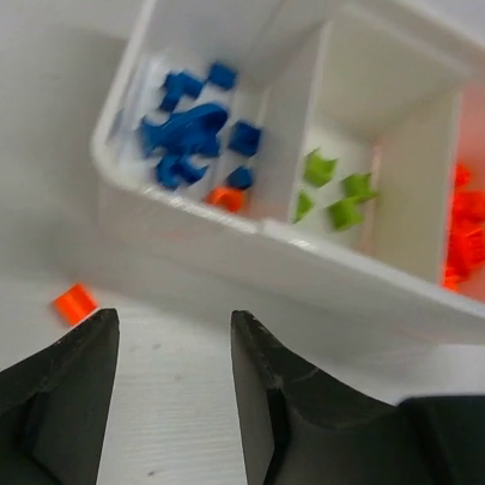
**Question:** Setting something down next to the small orange brick located at x=74, y=304 but not between the small blue brick located at x=222, y=76 and the small orange brick located at x=74, y=304, which side of the small orange brick located at x=74, y=304 should it go, right or left?
**Answer:** left

**Question:** A tool is carried from the small blue brick located at x=222, y=76 straight over to the small orange brick located at x=74, y=304. Does it head right or left in the picture?
**Answer:** left

